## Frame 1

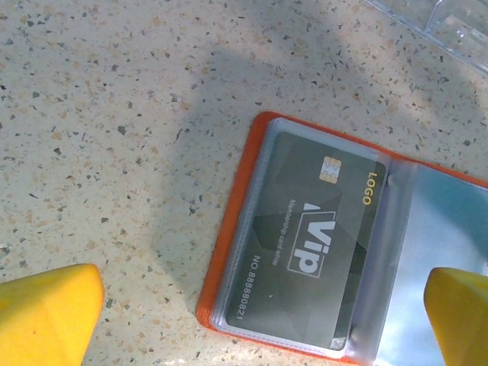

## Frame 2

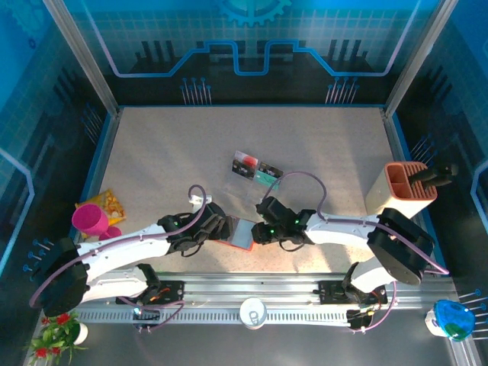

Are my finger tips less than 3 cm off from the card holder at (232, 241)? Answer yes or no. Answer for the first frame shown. No
